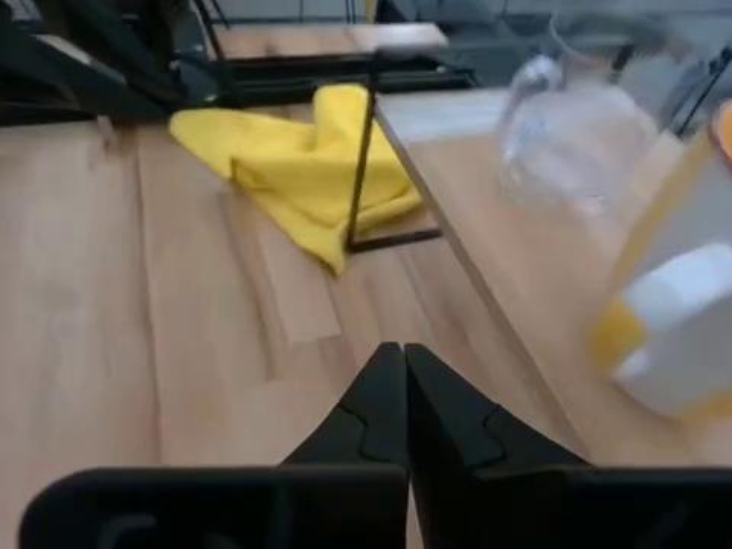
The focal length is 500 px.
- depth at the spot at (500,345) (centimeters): 40
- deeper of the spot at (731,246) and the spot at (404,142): spot at (404,142)
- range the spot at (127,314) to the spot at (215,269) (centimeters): 8
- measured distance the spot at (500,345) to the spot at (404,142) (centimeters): 19
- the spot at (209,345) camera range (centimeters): 36
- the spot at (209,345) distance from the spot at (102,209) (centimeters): 17
